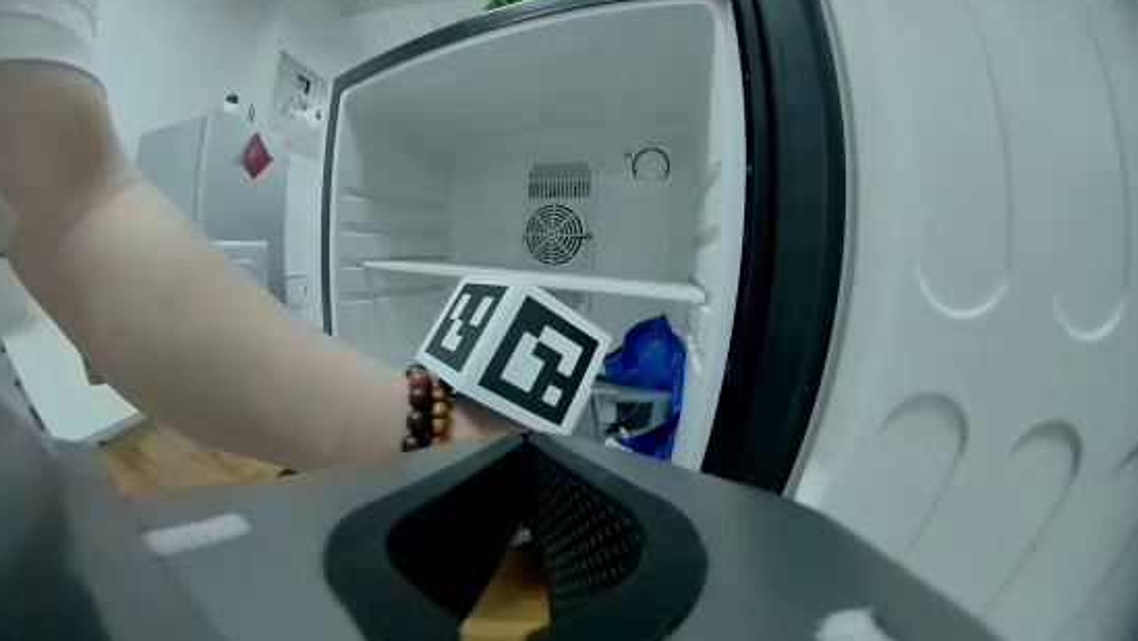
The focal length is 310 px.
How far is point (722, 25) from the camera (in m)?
0.14
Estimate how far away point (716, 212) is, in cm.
18.4
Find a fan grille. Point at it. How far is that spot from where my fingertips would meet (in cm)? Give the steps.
Where the fingertips would meet: pixel (510, 427), depth ≈ 10.7 cm
Fan grille: pixel (556, 237), depth ≈ 41.4 cm
Forward = object depth - fingertip depth = 41.4 - 10.7 = 30.7 cm
Right of the fingertips ≈ 4.3 cm
Down from the fingertips ≈ -10.9 cm
Distance = √(forward² + right² + down²) = √(30.7² + 4.3² + (-10.9)²) = 32.9 cm
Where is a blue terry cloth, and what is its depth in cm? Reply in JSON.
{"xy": [649, 357], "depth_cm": 26.8}
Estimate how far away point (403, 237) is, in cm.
40.2
